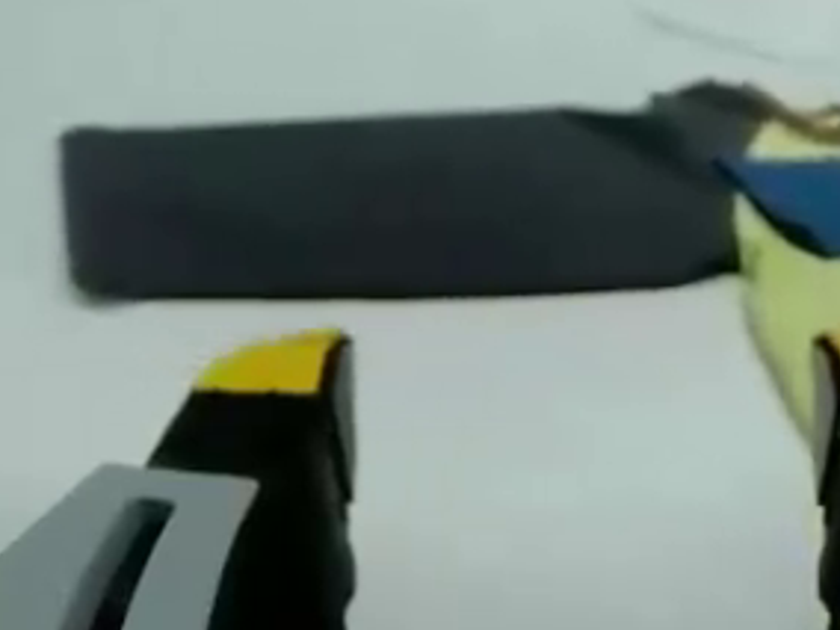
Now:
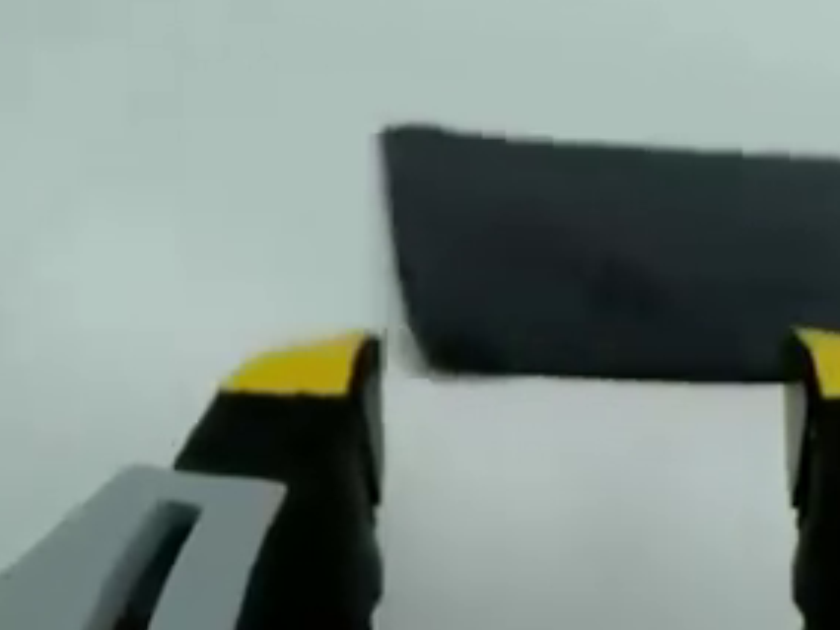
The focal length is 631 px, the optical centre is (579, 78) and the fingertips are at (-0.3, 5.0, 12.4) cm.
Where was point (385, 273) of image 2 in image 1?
[57, 253]
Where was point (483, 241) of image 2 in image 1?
[134, 215]
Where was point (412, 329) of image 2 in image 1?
[76, 295]
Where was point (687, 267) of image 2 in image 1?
[312, 217]
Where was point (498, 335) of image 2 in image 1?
[139, 286]
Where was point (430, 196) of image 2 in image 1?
[97, 185]
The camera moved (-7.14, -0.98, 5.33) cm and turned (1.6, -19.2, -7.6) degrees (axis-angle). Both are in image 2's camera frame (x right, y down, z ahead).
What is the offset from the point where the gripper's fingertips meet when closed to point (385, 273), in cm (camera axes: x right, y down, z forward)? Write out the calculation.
In image 1: (57, 253)
Lens distortion: too large to triangulate
Estimated depth ≈ 15.9 cm
Right of the camera ≈ -5.2 cm
Down from the camera ≈ 5.3 cm
From the fingertips = (right, down, depth) - fingertips = (-5.2, 5.3, 15.9) - (-0.3, 5.0, 12.4) = (-4.9, 0.3, 3.5) cm
Between the fingers? no
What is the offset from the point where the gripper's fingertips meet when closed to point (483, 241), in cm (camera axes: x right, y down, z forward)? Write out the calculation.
In image 1: (134, 215)
Lens distortion: too large to triangulate
Estimated depth ≈ 17.9 cm
Right of the camera ≈ -2.8 cm
Down from the camera ≈ 4.8 cm
From the fingertips = (right, down, depth) - fingertips = (-2.8, 4.8, 17.9) - (-0.3, 5.0, 12.4) = (-2.5, -0.2, 5.5) cm
Between the fingers? no
